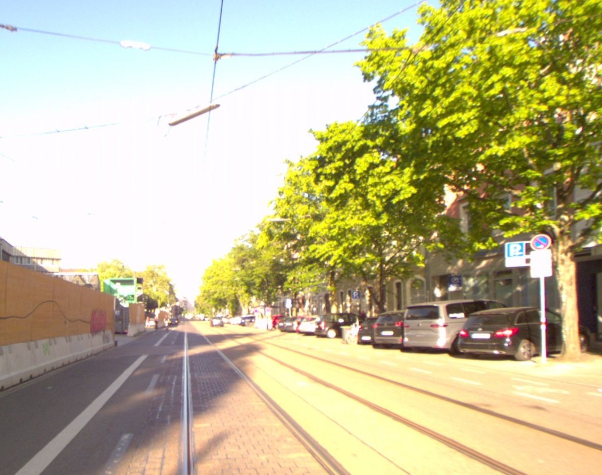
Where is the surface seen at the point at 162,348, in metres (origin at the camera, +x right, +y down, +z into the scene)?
(-7.19, 5.63, 22.33)

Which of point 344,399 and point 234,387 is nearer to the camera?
point 344,399

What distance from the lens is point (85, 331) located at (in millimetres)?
17590

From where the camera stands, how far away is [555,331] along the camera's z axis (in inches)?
546

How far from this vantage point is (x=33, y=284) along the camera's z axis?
37.3 feet

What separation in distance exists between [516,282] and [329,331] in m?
11.0

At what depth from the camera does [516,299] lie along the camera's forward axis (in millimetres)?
23873

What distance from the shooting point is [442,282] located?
31039 mm

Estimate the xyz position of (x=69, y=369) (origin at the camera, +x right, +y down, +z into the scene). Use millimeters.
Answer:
(-7767, 4336, 13691)

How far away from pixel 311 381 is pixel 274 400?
296 cm

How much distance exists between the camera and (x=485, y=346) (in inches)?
597

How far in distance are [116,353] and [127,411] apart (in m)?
14.1

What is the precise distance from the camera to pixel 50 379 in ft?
37.3

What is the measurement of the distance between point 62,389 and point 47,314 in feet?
12.8

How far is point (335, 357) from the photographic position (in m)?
18.5

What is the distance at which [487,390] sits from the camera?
435 inches

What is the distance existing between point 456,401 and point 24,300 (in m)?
10.3

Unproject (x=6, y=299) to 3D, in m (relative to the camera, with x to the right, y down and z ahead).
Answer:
(-6.96, 1.35, 9.52)

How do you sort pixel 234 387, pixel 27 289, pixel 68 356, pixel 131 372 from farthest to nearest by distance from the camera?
pixel 68 356
pixel 131 372
pixel 27 289
pixel 234 387

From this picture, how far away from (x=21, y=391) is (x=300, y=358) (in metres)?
10.6

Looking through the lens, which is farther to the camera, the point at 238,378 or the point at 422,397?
the point at 238,378

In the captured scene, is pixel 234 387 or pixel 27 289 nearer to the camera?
pixel 234 387

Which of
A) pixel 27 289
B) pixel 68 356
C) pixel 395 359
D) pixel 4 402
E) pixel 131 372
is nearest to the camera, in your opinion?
pixel 4 402
